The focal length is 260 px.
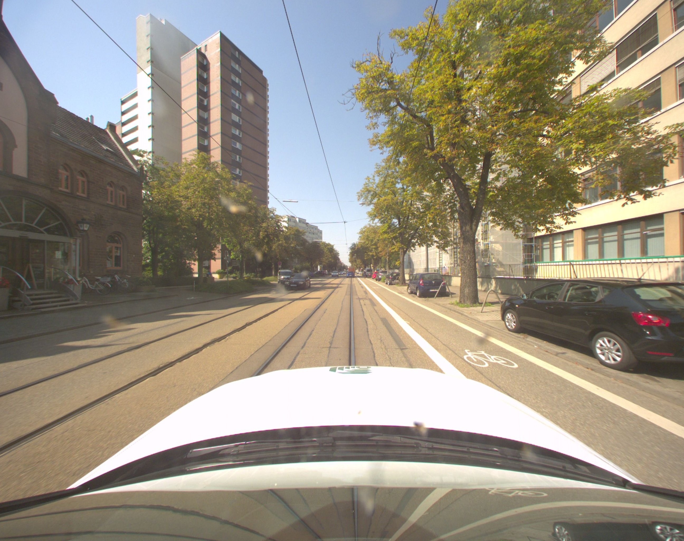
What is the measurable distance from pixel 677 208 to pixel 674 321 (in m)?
17.3

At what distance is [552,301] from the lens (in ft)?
17.8

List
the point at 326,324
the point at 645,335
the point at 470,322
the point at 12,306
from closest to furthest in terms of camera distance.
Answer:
the point at 645,335
the point at 326,324
the point at 470,322
the point at 12,306

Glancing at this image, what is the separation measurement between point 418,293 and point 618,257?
14.4m

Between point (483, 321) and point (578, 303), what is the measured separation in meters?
3.39

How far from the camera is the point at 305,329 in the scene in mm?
6972

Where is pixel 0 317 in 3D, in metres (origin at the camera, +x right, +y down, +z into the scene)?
(-11.05, 1.52, 8.16)

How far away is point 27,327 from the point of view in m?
7.58

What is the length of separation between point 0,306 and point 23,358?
6863mm

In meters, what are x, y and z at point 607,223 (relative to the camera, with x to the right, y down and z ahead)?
(18.28, -3.18, 17.97)

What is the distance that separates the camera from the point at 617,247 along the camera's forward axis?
699 inches

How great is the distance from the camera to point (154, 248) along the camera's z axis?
92.0ft

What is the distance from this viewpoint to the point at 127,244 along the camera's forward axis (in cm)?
1720

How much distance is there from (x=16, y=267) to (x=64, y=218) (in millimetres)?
2994

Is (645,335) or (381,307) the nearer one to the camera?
(645,335)

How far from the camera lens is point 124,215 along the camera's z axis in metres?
17.0

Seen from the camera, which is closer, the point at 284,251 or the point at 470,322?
the point at 470,322

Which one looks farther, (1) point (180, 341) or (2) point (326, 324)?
(2) point (326, 324)

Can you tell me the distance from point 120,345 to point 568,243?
95.2 ft

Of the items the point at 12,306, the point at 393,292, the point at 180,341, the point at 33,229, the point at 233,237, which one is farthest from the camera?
the point at 233,237

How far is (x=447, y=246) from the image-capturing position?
2296 centimetres

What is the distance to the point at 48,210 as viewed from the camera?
422 inches

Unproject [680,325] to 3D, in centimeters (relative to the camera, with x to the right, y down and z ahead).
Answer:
(481, 81, 369)
